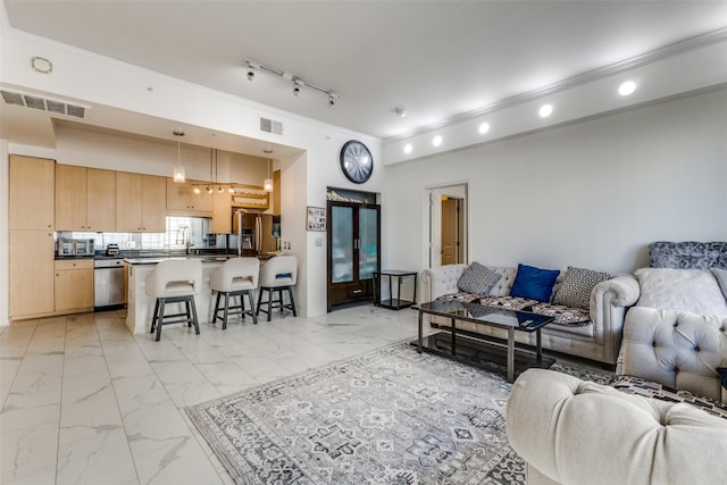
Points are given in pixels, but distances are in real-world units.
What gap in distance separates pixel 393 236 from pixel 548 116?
323 cm

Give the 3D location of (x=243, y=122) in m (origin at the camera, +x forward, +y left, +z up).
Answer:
(4.28, 1.58, 1.59)

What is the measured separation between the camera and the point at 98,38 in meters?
2.96

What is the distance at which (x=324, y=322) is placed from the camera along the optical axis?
4.79 m

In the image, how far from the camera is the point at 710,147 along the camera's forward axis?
10.3ft

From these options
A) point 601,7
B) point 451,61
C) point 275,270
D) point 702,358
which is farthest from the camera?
point 275,270

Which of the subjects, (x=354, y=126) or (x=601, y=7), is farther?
(x=354, y=126)

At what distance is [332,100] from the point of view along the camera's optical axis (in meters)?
4.25

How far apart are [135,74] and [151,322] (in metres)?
2.97

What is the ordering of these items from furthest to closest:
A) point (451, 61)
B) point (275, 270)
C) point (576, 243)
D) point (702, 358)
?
point (275, 270) → point (576, 243) → point (451, 61) → point (702, 358)

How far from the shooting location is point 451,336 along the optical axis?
3.71 m

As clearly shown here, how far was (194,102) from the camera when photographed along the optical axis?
12.7 feet

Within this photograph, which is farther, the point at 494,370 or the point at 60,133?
the point at 60,133

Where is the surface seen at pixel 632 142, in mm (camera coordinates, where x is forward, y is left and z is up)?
(3588, -2975, 1107)

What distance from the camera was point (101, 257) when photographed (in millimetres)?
5465

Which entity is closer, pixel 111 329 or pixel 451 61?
pixel 451 61

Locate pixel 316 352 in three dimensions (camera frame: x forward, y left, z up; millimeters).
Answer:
(3502, 509, -1191)

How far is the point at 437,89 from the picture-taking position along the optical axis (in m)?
4.00

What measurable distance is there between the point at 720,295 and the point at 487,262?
7.89 feet

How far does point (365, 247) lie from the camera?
5992 mm

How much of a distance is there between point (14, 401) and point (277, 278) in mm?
2843

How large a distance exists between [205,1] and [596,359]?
14.9 ft

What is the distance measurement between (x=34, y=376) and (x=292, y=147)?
3769 millimetres
